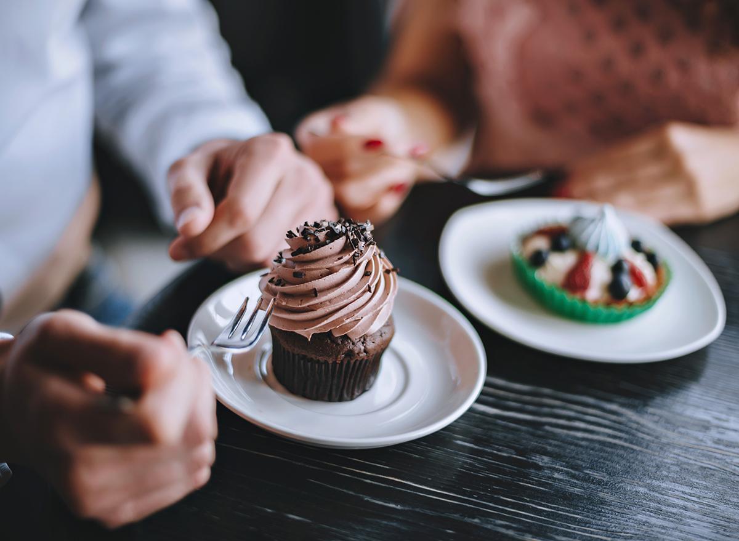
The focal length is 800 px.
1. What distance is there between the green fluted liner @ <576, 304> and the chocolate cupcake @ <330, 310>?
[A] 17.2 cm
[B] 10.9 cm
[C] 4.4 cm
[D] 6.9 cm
A
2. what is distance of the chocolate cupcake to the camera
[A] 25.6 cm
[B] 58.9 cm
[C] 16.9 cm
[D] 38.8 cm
D
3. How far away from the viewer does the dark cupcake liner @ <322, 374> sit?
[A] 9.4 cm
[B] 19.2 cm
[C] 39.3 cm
C
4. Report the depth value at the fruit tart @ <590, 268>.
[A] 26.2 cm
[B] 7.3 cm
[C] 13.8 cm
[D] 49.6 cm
D
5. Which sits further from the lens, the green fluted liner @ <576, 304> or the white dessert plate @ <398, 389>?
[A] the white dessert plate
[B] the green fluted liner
B
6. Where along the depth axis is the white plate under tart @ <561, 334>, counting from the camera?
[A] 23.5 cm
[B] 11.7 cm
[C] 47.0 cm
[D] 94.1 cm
C
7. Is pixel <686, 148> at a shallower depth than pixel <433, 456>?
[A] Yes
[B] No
B
